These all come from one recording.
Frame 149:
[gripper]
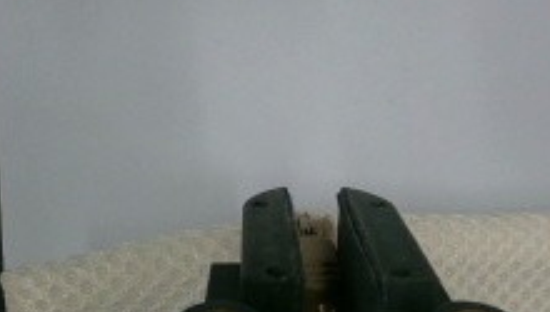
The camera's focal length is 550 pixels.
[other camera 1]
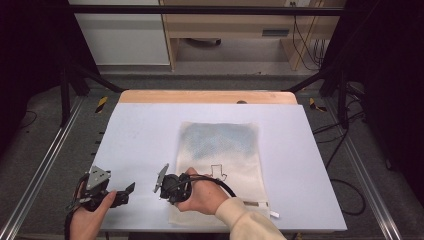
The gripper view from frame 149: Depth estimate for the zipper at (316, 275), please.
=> 95 mm.
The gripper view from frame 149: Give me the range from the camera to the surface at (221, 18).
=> 153 mm.
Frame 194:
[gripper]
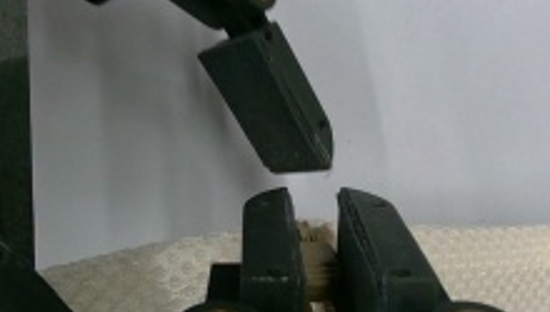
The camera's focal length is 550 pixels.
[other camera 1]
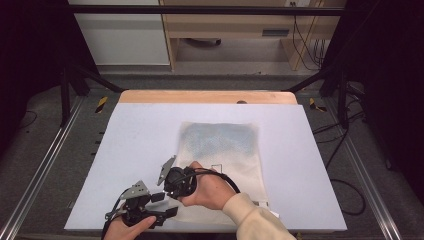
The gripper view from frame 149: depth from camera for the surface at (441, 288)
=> 73 mm.
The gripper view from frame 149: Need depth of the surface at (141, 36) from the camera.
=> 151 mm.
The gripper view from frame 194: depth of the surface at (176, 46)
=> 192 mm.
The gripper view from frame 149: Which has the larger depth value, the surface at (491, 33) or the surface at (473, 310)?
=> The surface at (491, 33).
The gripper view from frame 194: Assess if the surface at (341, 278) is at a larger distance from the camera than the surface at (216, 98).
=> Nope.
